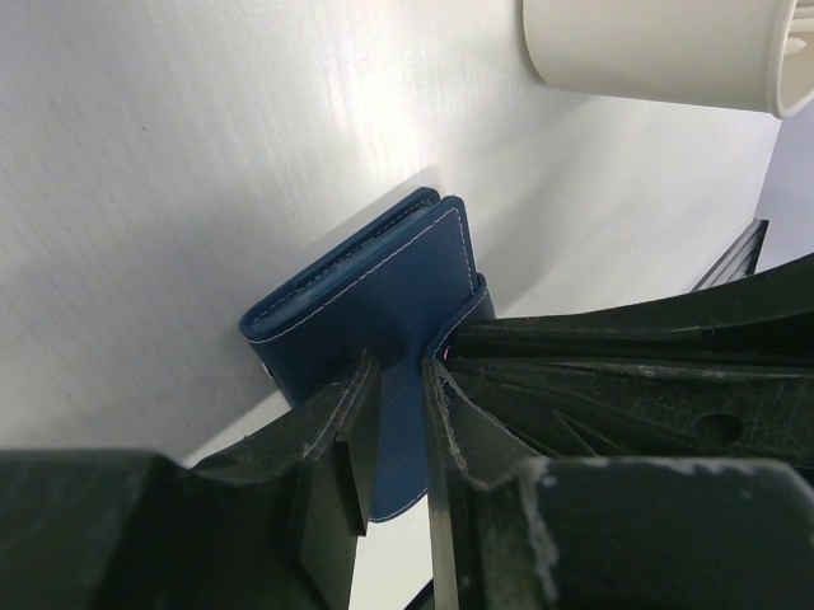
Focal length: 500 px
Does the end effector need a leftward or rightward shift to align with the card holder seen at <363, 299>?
Left.
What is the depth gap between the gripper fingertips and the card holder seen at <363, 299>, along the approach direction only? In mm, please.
15 mm.
